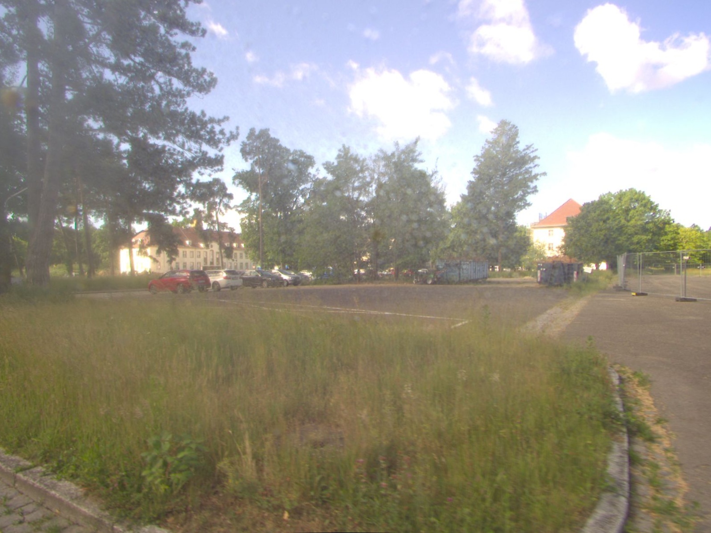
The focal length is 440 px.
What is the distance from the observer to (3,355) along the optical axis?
18.3 feet

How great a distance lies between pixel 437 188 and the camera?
3322 cm

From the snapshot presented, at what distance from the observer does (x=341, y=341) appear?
6053 millimetres

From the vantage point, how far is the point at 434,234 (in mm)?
32624

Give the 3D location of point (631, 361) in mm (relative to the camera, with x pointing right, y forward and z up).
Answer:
(4469, 7185, -1477)

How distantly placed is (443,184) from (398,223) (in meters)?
4.45

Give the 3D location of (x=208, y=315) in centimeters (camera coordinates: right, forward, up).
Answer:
(-209, 612, -67)

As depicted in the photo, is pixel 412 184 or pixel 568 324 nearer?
pixel 568 324

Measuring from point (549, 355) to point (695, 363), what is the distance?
9.53ft

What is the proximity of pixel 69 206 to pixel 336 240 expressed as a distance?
5534 cm

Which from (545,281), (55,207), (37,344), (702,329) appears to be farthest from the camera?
(545,281)

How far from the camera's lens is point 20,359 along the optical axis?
4.91m

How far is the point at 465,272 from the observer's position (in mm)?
32080

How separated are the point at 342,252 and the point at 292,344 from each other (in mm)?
29573

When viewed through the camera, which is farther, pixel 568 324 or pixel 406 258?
pixel 406 258

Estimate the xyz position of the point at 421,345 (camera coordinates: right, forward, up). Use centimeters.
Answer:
(83, 553, -96)

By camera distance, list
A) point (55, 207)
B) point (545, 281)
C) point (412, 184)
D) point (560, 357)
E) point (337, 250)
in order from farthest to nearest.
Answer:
point (337, 250)
point (412, 184)
point (545, 281)
point (55, 207)
point (560, 357)

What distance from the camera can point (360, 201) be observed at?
31.4m

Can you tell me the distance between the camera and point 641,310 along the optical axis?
14511 mm

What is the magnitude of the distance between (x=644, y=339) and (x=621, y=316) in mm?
4509

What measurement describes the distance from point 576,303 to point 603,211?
59702mm

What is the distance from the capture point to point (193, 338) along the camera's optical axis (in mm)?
6093

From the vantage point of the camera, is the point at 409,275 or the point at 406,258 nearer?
the point at 406,258
